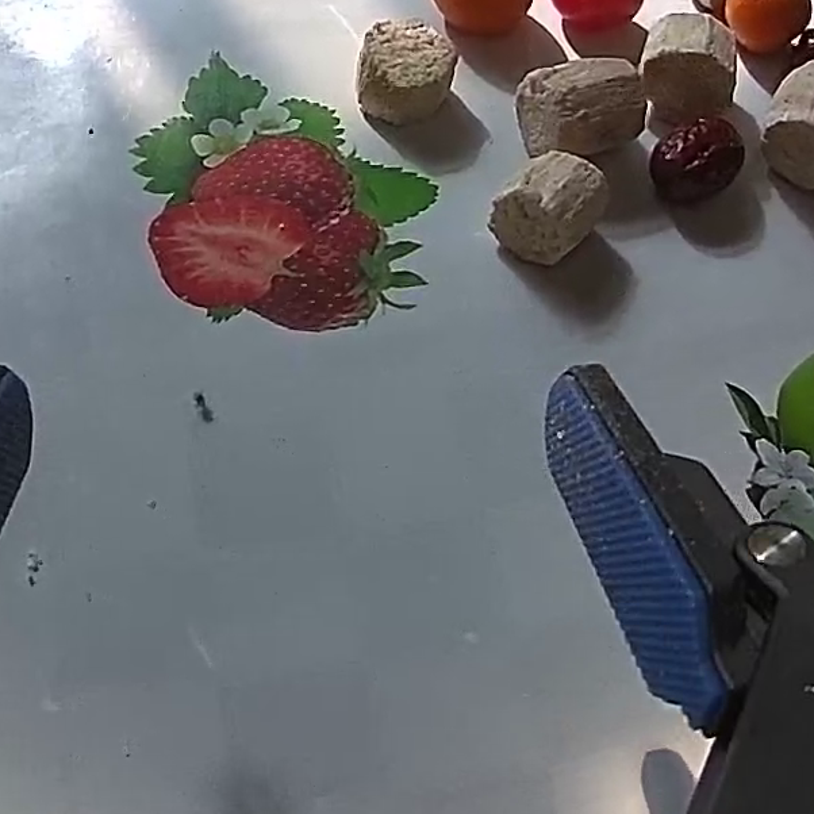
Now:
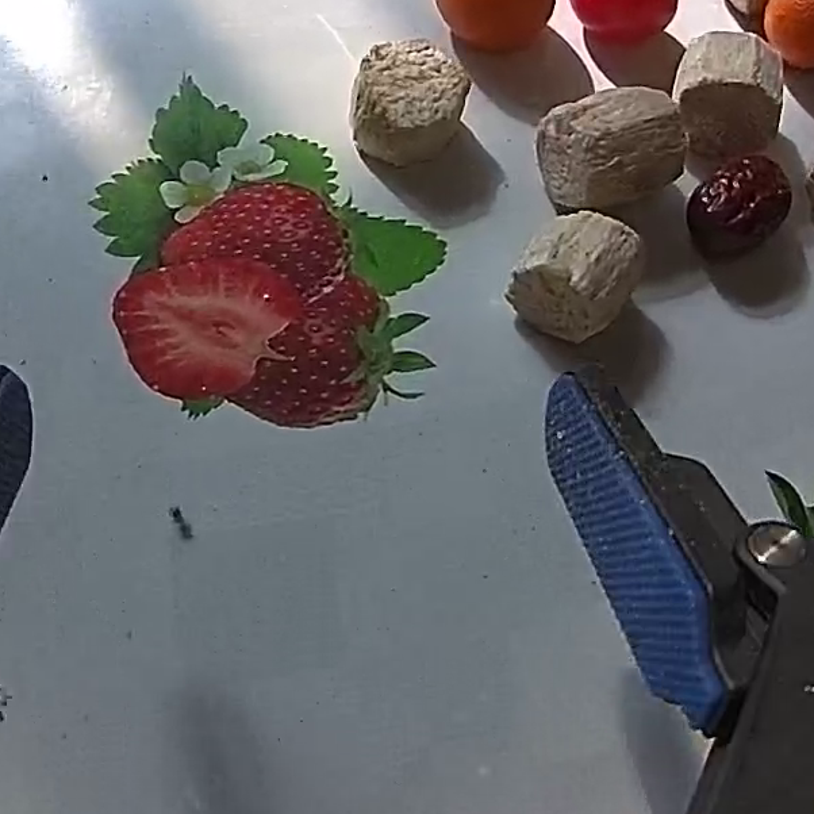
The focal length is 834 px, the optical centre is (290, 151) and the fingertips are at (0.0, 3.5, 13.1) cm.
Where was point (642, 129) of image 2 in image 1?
[605, 86]
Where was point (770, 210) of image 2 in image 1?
[723, 160]
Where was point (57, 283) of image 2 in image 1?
[100, 215]
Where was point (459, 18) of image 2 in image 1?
[450, 6]
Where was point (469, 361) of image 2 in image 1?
[457, 281]
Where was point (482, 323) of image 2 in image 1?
[468, 251]
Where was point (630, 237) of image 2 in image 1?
[594, 172]
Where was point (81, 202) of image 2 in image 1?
[122, 150]
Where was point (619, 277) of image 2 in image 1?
[584, 203]
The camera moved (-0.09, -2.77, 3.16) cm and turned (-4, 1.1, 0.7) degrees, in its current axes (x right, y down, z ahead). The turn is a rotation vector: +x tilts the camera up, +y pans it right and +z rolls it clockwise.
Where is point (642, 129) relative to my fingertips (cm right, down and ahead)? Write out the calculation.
Match in image 1: (605, 86)
Lens distortion: noticeable, but triangulation still works here
With the camera's turn undone = (605, 86) rotated by (4, -1.1, -0.7) degrees = (588, 24)
Shift in y = 24 - 129 = -105 px
Pixels from centre = 24 - 151 = -127 px
Depth = (focal length · move down - pixels from centre · move ahead) / shift = (834 · (-2.77) - (-127) · 3.16) / (-105) = (-2310.18 - (-401.32)) / (-105) = -1908.86 / (-105) = 18.2 cm
Right of the camera ≈ 8.2 cm
Down from the camera ≈ -0.5 cm
Offset = (right, down, depth) - fingertips = (8.2, -0.5, 18.2) - (0.0, 3.5, 13.1) = (8.2, -4.0, 5.1) cm
Between the fingers? no
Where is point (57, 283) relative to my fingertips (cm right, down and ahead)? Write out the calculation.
Match in image 1: (100, 215)
Lens distortion: small
With the camera's turn undone = (100, 215) rotated by (4, -1.1, -0.7) degrees = (84, 159)
Shift in y = 159 - 283 = -124 px
Pixels from centre = 159 - 151 = 8 px
Depth = (focal length · move down - pixels from centre · move ahead) / shift = (834 · (-2.77) - 8 · 3.16) / (-124) = (-2310.18 - 25.28) / (-124) = -2335.46 / (-124) = 18.8 cm
Right of the camera ≈ -5.5 cm
Down from the camera ≈ 3.1 cm
Offset = (right, down, depth) - fingertips = (-5.5, 3.1, 18.8) - (0.0, 3.5, 13.1) = (-5.5, -0.4, 5.7) cm
Between the fingers? no
